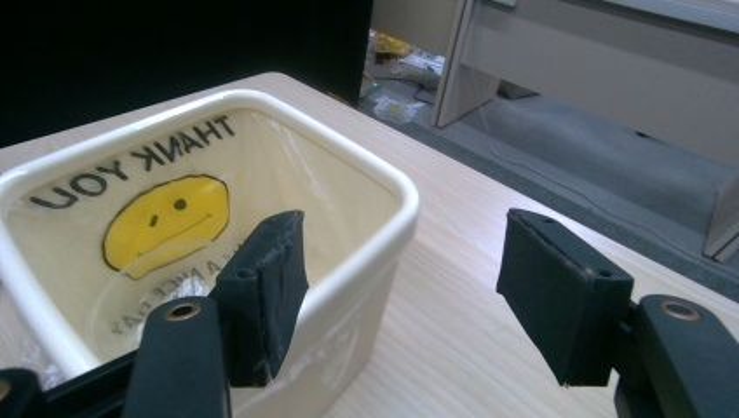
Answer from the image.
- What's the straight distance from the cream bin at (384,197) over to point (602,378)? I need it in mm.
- 145 millimeters.
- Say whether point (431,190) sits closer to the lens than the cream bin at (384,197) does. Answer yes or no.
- No.
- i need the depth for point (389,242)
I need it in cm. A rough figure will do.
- 17 centimeters.
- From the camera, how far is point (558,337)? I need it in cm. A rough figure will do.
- 8 centimeters.
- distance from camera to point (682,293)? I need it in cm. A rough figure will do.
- 36 centimeters.
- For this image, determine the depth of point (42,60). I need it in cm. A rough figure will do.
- 82 centimeters.
